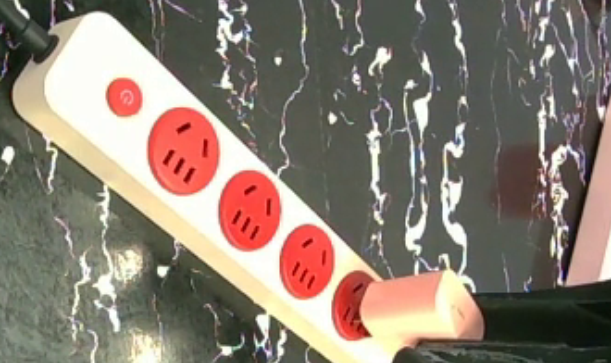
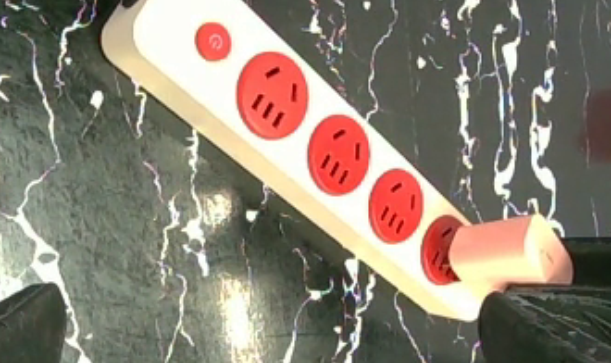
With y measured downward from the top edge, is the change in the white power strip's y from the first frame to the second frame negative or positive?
negative

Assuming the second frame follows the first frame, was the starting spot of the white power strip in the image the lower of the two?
yes

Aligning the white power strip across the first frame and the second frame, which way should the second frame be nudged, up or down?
down

